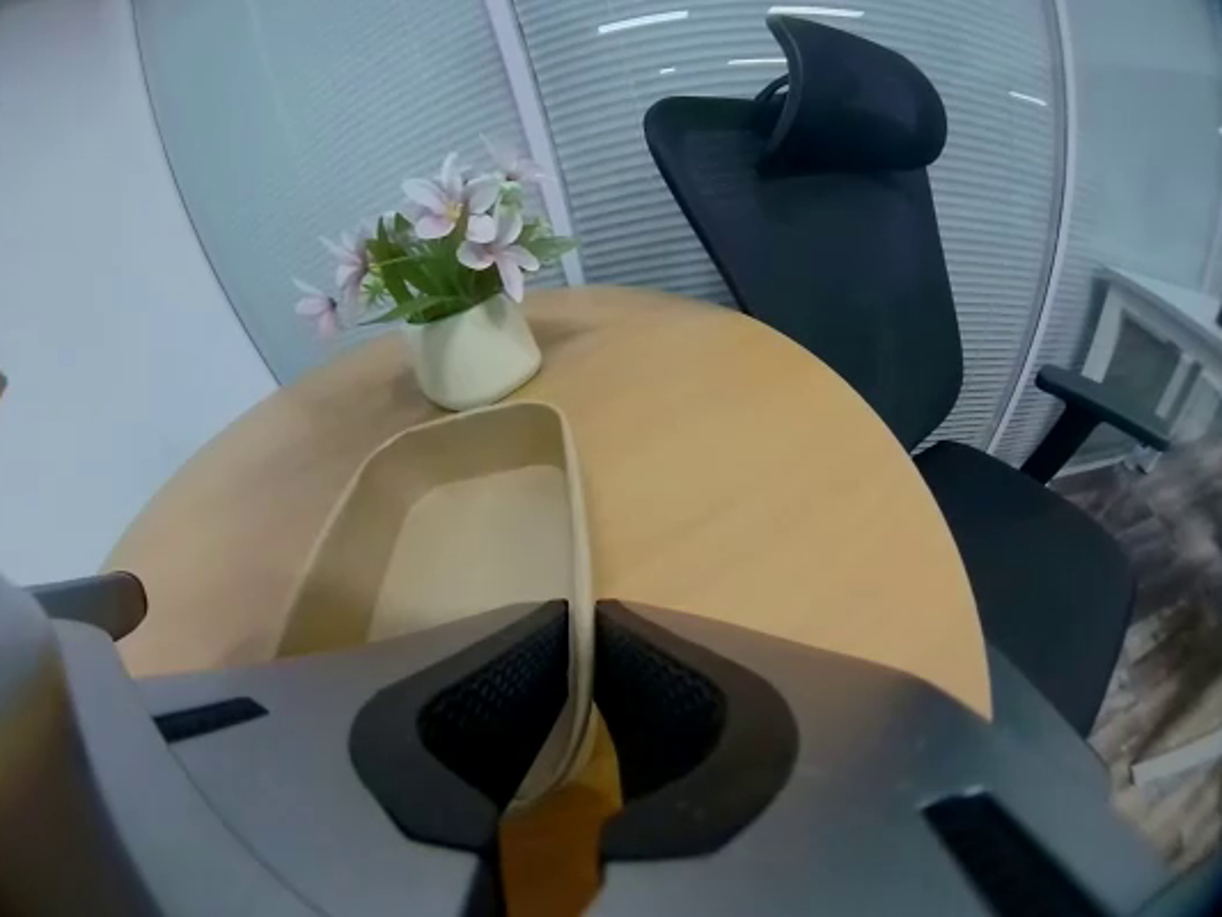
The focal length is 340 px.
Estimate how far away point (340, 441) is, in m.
0.298
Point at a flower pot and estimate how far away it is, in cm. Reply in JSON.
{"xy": [468, 356], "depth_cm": 25.0}
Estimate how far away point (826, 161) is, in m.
0.279
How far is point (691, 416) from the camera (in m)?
0.204
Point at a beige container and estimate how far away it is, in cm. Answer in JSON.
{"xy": [429, 521], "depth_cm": 16.3}
